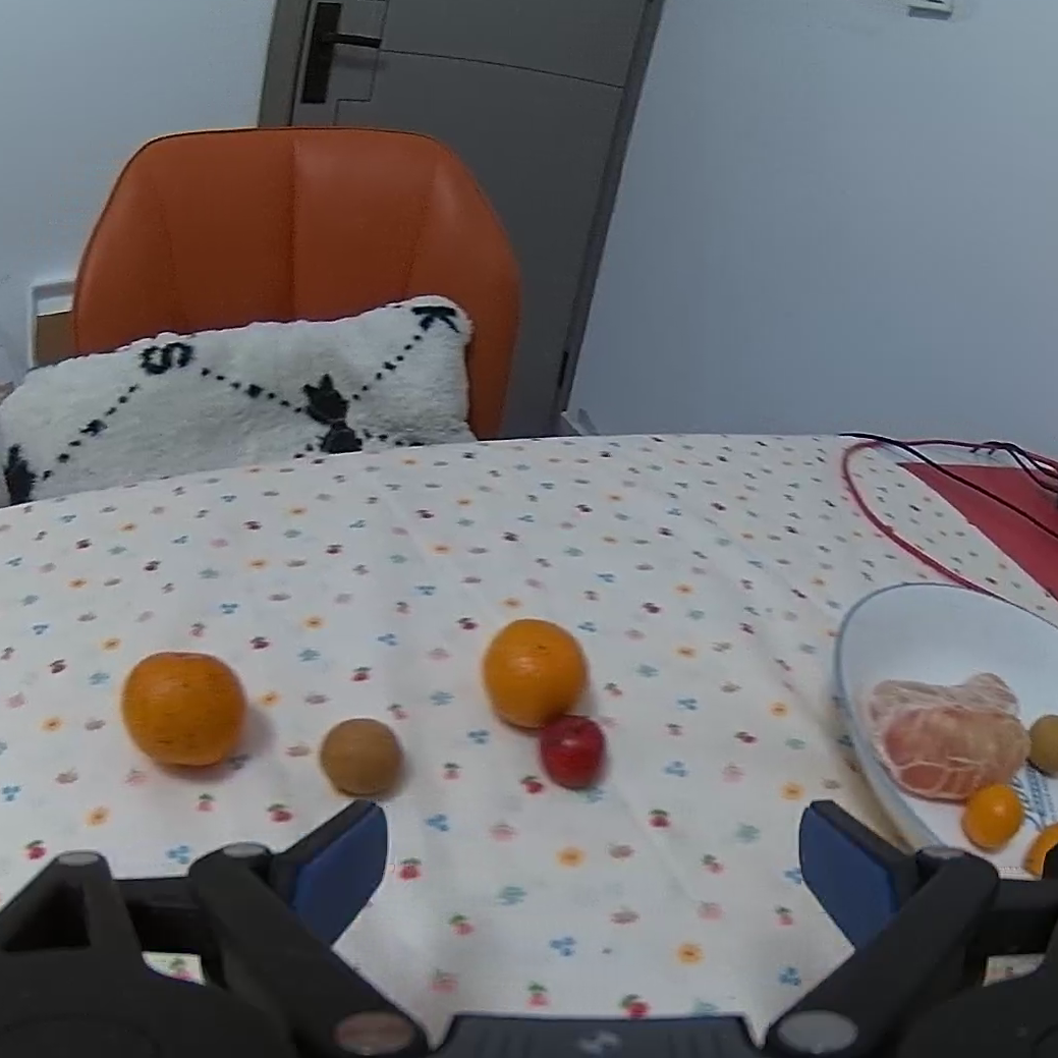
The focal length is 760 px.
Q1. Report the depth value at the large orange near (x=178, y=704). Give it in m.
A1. 0.211 meters.

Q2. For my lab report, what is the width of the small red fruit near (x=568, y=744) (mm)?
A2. 22 millimeters.

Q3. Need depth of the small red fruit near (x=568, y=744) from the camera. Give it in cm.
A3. 25.7 centimeters.

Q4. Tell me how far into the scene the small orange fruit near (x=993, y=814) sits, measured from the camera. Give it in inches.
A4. 10.3 inches.

